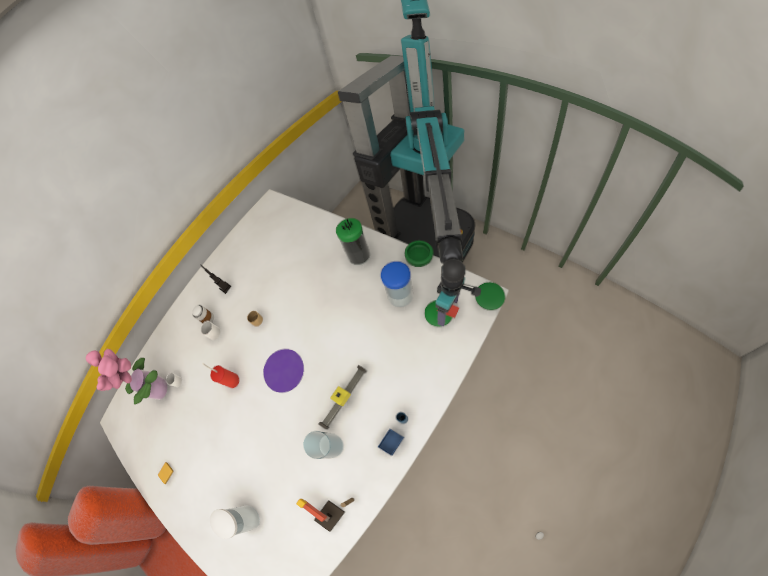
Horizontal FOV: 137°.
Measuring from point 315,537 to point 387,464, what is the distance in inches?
15.19

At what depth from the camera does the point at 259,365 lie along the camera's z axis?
3.956 ft

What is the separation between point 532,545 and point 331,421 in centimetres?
139.2

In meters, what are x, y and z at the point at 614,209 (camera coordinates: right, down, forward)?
(1.309, -0.446, 1.453)

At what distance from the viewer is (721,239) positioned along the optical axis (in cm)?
102.6

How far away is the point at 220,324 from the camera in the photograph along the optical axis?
1328mm

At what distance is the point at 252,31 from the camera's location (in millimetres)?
1186

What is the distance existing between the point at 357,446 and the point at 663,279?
6.819ft

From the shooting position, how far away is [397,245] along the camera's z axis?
1.38 meters

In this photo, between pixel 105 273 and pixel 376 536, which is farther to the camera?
pixel 376 536

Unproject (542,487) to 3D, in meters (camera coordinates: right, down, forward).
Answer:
(0.880, 1.107, 1.384)

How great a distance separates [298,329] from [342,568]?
4.698ft

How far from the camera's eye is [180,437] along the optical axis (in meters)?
1.09

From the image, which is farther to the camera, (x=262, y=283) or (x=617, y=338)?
(x=617, y=338)

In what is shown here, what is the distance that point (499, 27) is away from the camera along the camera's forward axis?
1034 mm

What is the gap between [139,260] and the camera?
128.6cm

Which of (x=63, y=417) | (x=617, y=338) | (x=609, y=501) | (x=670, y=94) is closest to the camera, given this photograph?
(x=670, y=94)

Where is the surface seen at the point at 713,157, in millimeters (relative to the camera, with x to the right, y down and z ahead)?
(1494, -592, 803)

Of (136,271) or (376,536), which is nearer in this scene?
(136,271)

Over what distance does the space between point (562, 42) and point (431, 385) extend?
1.51 meters

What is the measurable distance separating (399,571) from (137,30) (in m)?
2.91

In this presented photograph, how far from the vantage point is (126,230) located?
3.808 feet

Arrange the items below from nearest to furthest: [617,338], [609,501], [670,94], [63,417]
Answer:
[670,94] → [63,417] → [609,501] → [617,338]
